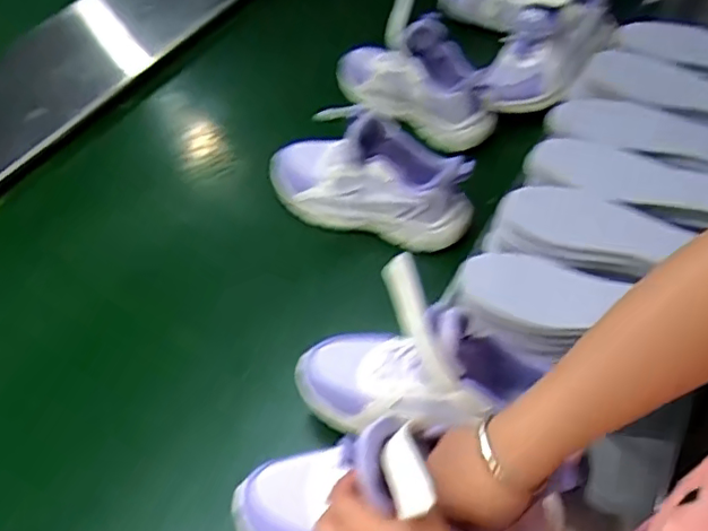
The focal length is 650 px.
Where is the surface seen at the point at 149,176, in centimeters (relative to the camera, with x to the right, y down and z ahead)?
(-25.6, -11.1, 82.0)

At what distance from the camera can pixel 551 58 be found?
87.7 centimetres

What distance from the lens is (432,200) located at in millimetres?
687

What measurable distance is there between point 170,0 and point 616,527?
4.644 feet

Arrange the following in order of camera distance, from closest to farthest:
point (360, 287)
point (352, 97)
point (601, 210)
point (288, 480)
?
point (288, 480), point (601, 210), point (360, 287), point (352, 97)

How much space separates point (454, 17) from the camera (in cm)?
111.5

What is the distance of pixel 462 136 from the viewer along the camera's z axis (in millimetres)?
846

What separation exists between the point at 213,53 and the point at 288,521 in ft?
4.243

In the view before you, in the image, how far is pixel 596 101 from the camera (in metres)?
0.759

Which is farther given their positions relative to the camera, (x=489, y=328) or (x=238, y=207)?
(x=238, y=207)

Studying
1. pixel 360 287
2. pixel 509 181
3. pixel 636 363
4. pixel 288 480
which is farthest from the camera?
pixel 509 181

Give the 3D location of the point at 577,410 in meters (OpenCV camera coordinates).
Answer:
(0.128, 0.083, 0.375)

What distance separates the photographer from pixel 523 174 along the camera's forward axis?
0.747m

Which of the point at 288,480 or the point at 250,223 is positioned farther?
the point at 250,223

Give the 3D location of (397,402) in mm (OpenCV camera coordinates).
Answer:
(34, 108, 515)

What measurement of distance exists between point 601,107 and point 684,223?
7.62 inches

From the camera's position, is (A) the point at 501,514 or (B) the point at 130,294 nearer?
(A) the point at 501,514

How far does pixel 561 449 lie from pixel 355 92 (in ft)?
2.294

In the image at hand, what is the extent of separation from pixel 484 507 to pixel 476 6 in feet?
2.805

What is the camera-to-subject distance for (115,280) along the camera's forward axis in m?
0.828

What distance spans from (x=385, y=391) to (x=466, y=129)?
17.05 inches

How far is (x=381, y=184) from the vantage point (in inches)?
27.77

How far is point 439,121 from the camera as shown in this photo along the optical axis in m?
0.841
